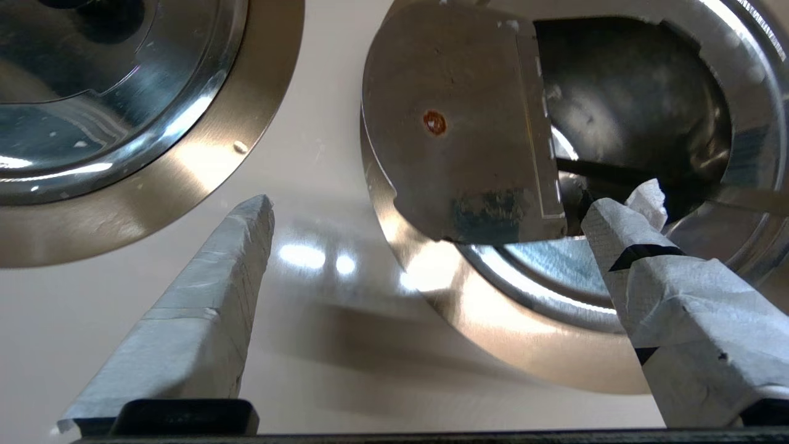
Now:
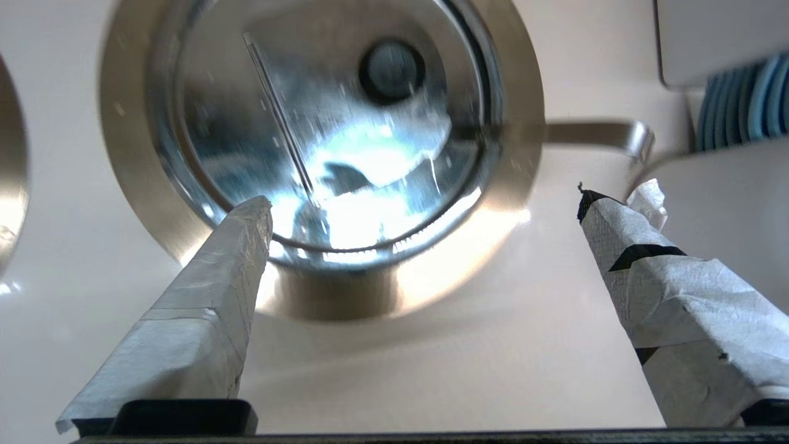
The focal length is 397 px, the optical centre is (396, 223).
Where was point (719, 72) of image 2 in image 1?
out of view
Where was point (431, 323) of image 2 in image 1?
[624, 359]
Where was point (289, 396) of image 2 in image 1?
[432, 376]
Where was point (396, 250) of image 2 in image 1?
hidden
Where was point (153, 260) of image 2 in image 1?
[343, 169]
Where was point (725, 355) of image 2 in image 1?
on the gripper
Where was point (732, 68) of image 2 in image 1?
out of view
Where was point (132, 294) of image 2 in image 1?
[311, 197]
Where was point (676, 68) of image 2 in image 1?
out of view
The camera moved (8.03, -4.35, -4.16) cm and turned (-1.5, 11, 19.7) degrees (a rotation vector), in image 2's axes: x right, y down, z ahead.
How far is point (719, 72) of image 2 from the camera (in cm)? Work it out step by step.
Same point in image 1: out of view, so can't triangulate
Depth: about 30.6 cm
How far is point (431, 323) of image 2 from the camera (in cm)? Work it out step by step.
Same point in image 1: (624, 359)
Lens distortion: small
Corrected for the turn = (624, 359) rotated by (1.5, -11, -19.7) degrees = (558, 272)
Disparity in x = 558 - 431 = 127 px
Pixels from centre = 558 - 396 = 162 px
Depth = (focal length * move right - pixels from centre * move ahead) / disparity = (397 * 8.03 - 162 * (-4.16)) / 127 = (3187.91 - (-673.92)) / 127 = 3861.83 / 127 = 30.4 cm
